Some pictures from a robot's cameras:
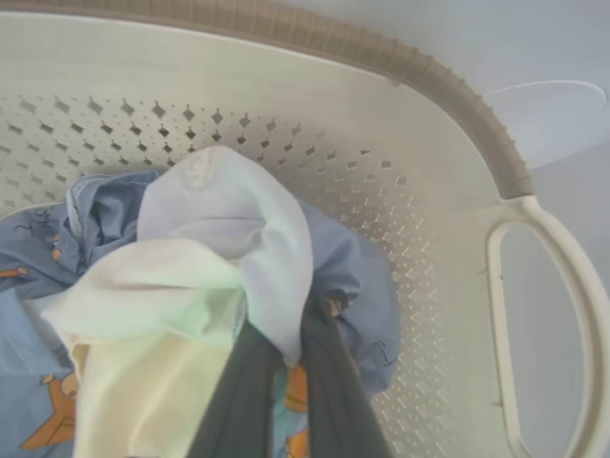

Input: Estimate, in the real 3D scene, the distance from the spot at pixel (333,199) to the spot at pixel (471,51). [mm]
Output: 88 millimetres
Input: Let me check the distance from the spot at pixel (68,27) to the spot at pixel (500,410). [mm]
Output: 191 millimetres
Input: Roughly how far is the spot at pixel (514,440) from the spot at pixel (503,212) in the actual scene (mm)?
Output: 83 millimetres
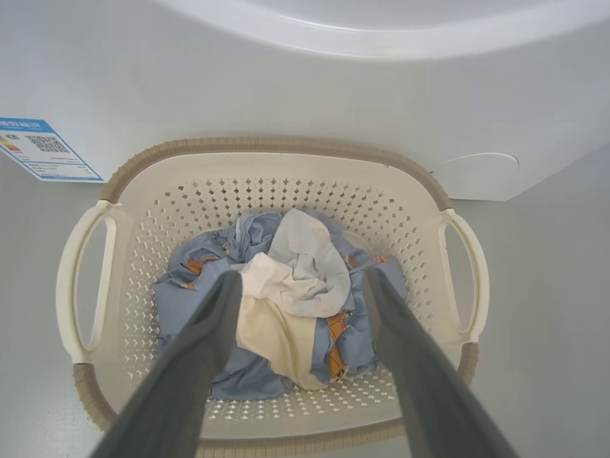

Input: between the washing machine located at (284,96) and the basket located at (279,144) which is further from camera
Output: the basket
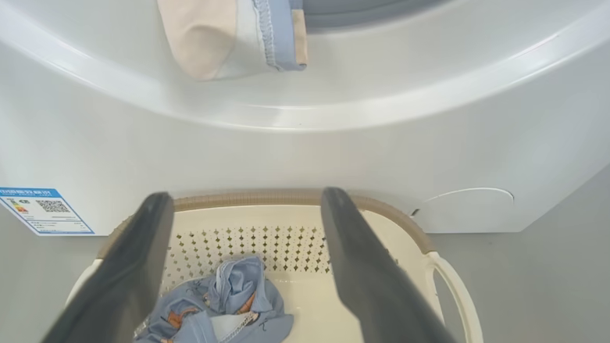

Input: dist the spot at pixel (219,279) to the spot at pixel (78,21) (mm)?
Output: 276 millimetres
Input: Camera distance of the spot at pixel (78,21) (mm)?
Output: 204 millimetres
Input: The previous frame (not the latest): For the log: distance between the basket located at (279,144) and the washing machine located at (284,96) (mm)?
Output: 52 millimetres
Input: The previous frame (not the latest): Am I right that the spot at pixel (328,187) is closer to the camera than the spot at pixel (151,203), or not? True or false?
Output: false
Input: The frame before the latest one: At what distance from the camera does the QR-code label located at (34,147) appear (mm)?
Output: 261 millimetres
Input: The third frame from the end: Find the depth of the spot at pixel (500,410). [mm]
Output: 117 millimetres
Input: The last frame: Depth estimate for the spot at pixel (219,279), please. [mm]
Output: 394 millimetres
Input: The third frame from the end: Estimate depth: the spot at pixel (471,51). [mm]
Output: 123 millimetres
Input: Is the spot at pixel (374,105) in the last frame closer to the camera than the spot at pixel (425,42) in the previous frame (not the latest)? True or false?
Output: false
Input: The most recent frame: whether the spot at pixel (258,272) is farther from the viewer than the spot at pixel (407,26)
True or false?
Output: true
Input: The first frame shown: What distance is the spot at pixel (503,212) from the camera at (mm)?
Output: 109 millimetres
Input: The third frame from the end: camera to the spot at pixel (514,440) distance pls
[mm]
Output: 114 millimetres
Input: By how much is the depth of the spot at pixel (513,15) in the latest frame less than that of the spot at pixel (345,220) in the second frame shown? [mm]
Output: 124 millimetres
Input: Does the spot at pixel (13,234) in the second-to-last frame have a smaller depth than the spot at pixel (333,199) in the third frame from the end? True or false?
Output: false
